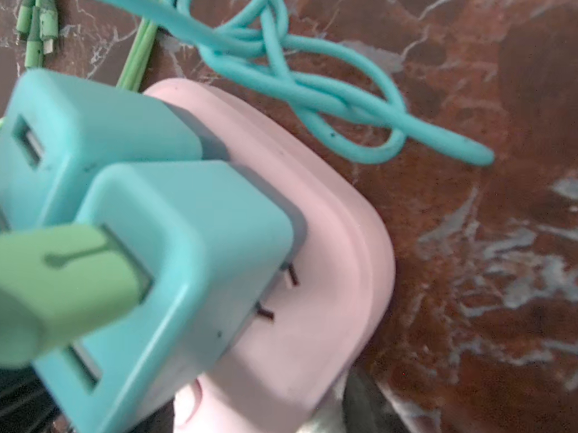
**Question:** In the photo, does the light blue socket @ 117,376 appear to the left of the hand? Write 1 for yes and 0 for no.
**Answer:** 1

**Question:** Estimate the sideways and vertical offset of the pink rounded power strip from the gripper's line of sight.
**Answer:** Right: 0.0 centimeters / down: 0.6 centimeters

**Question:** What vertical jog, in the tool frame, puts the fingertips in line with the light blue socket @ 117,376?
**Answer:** Up: 3.5 centimeters

